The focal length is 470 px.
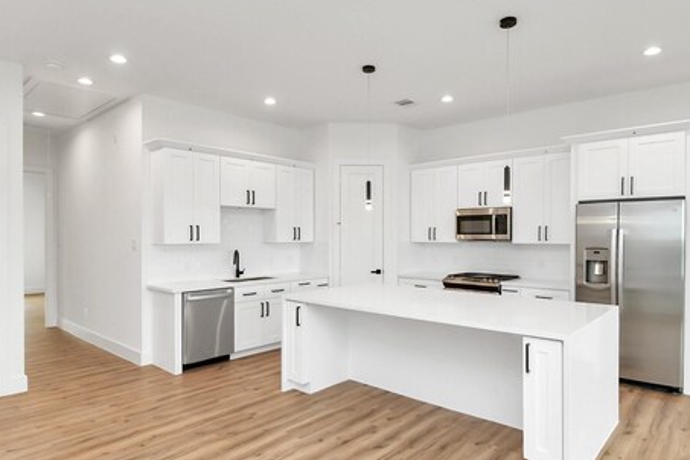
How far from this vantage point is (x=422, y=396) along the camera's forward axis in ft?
12.5

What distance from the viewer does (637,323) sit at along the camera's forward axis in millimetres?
4236

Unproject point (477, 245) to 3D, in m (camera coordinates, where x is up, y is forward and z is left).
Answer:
(-0.22, 6.16, -1.76)

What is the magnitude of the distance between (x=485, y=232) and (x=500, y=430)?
2865mm

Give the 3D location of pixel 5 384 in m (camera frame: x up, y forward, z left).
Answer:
(-1.36, 4.14, 2.97)

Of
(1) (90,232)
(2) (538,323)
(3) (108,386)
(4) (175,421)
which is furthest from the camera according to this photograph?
(1) (90,232)

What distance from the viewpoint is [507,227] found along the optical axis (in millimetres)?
5486

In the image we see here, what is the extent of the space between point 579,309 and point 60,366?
16.8ft

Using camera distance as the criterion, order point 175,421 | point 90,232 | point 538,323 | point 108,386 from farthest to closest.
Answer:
point 90,232 → point 108,386 → point 175,421 → point 538,323

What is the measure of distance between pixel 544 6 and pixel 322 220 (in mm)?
3913

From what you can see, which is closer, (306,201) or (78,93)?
(78,93)

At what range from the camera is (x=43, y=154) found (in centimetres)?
705

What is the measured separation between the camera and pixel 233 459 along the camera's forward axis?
2.94 metres

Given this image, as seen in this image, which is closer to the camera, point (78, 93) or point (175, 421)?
point (175, 421)

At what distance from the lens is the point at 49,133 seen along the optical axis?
7084 mm

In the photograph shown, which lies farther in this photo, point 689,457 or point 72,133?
point 72,133

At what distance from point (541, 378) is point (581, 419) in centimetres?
36

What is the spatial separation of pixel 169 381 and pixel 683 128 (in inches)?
207

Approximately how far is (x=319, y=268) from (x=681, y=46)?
4.55 meters

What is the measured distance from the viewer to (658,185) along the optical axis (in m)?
4.20

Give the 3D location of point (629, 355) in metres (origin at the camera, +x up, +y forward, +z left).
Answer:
(-1.18, 4.27, -2.67)

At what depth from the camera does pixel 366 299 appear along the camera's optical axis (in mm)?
3743

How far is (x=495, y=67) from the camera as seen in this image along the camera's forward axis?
4263 mm
